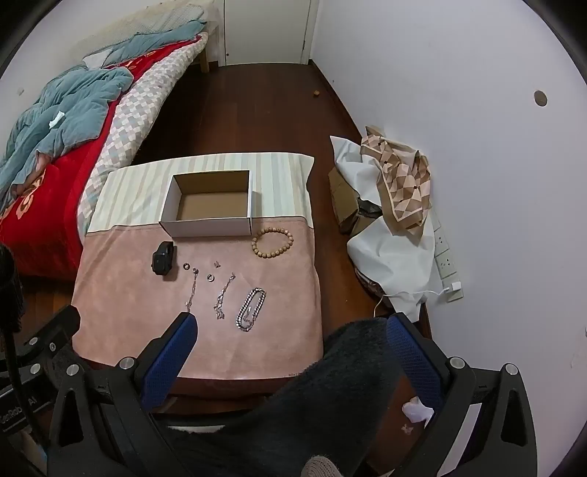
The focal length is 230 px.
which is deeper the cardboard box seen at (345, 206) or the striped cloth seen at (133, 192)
the cardboard box
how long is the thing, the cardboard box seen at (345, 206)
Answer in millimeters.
about 242 mm
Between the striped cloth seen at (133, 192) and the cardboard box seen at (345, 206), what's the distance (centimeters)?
about 74.7 cm
